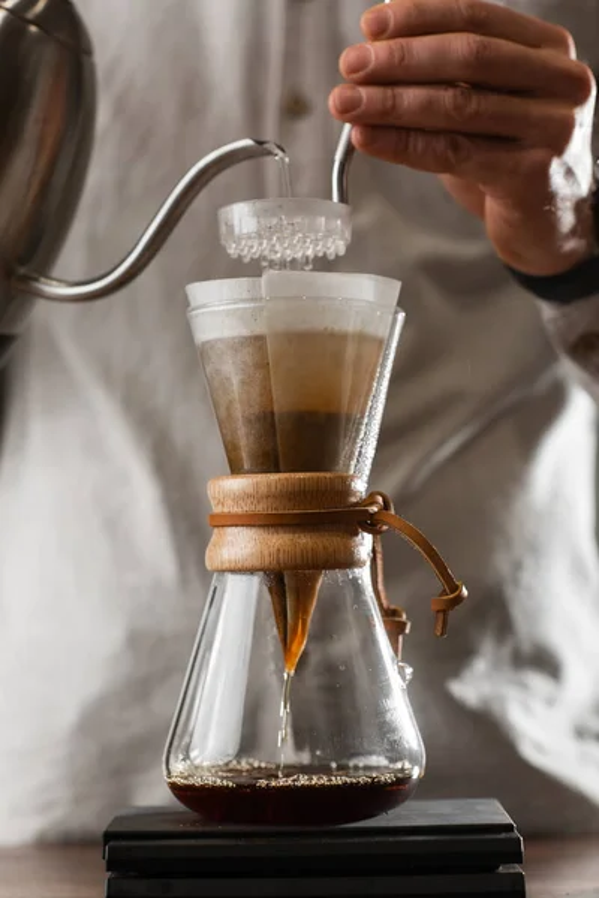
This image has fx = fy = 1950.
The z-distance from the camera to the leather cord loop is 767mm.
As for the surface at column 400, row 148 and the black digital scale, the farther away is the surface at column 400, row 148.
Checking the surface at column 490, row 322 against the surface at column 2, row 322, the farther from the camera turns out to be the surface at column 490, row 322.
